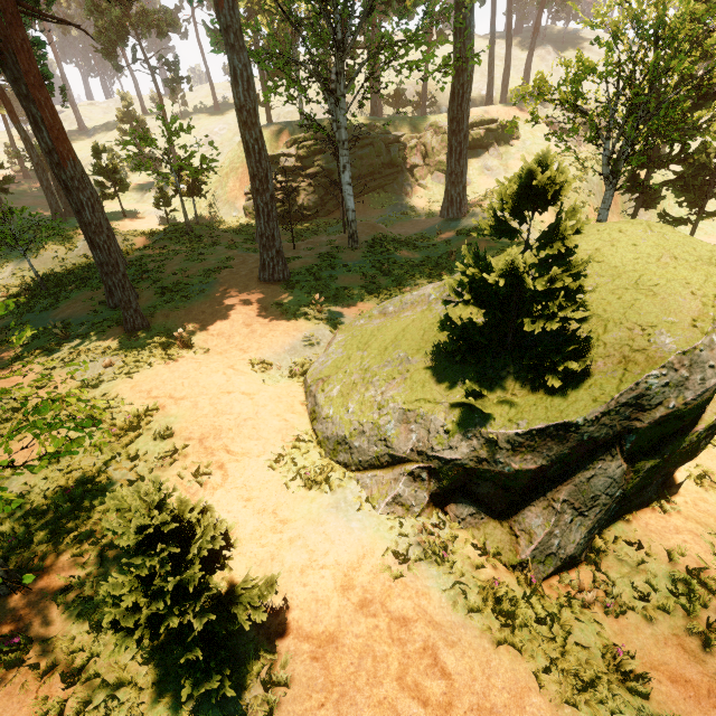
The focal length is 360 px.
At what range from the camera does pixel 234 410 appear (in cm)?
1038

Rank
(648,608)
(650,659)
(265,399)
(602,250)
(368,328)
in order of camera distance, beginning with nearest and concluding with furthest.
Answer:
(650,659) < (648,608) < (602,250) < (265,399) < (368,328)

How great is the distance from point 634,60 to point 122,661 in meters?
21.3

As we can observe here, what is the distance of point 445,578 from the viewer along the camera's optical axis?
21.3 feet

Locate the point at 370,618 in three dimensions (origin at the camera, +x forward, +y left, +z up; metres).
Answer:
(6.00, -0.22, -4.36)

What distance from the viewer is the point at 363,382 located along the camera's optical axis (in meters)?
9.16

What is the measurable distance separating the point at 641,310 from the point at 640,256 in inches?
74.8

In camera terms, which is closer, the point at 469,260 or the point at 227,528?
the point at 227,528

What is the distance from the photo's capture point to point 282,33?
37406mm

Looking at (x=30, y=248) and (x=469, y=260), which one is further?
(x=30, y=248)

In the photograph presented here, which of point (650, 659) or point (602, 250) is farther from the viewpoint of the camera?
point (602, 250)

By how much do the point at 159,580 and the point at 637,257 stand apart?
10349mm

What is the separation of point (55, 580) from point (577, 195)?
35.2 meters

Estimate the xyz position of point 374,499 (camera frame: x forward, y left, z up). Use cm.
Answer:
(784, -36, -310)

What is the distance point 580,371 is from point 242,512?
752 centimetres

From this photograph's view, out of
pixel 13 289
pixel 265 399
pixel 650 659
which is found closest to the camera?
pixel 650 659

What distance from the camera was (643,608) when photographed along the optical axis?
642 centimetres

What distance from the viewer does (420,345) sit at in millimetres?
9078

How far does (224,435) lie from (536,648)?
7967 mm

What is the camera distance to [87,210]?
487 inches

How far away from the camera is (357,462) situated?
842 centimetres

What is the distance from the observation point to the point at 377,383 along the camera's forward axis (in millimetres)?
8758

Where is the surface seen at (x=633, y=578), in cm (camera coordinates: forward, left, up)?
(677, -521, -418)
